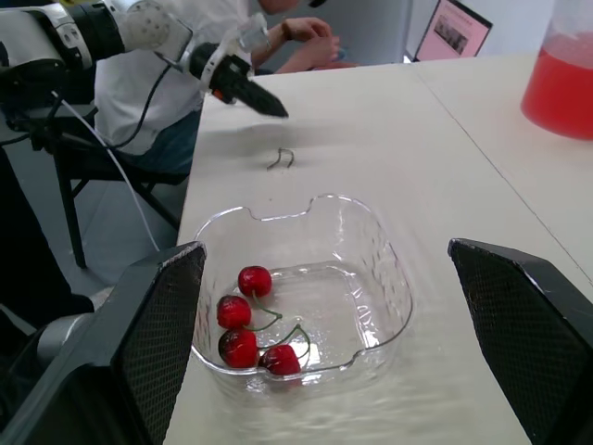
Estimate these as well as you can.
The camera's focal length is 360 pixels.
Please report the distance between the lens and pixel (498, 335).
8.0 centimetres

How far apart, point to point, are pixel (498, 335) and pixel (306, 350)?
23.4 centimetres

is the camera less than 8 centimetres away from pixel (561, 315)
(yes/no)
Yes

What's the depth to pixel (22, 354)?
38.0 centimetres

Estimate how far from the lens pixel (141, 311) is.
6.2 centimetres

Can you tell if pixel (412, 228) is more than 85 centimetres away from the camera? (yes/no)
No

